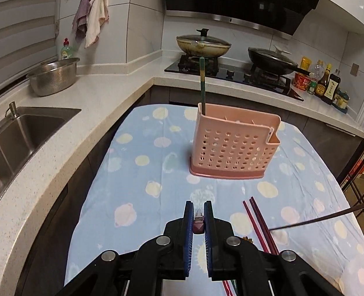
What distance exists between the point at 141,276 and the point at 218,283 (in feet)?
0.781

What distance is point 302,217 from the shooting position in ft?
1.011

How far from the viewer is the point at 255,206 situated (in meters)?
0.331

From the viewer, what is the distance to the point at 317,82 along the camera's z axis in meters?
0.963

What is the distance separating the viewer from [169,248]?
0.069 meters

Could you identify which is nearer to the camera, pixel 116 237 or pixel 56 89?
pixel 116 237

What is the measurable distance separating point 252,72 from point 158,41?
68.0 cm

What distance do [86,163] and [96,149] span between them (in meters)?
0.051

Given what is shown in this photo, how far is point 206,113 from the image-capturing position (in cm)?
36.1

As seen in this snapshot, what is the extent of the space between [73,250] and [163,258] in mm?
271

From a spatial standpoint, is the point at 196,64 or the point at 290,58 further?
the point at 290,58

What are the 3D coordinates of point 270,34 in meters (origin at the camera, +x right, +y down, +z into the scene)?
(0.613, -0.836, 0.987)

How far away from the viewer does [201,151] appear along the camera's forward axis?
0.357 m

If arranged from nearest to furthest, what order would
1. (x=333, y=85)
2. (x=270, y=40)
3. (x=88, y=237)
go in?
1. (x=88, y=237)
2. (x=333, y=85)
3. (x=270, y=40)

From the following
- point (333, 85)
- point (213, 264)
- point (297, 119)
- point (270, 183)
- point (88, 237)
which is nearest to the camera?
point (213, 264)

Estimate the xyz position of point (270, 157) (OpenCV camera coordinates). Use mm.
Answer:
(202, 21, 372)

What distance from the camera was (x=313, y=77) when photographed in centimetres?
100.0

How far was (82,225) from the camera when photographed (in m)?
0.267

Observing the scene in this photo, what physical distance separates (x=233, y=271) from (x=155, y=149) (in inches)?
15.88

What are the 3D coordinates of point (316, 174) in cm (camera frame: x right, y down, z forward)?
(40.7, 7.7, 42.6)

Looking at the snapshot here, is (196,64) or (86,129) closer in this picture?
(86,129)

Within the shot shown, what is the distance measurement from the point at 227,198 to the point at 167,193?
0.122 meters

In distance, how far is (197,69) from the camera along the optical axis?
910 mm
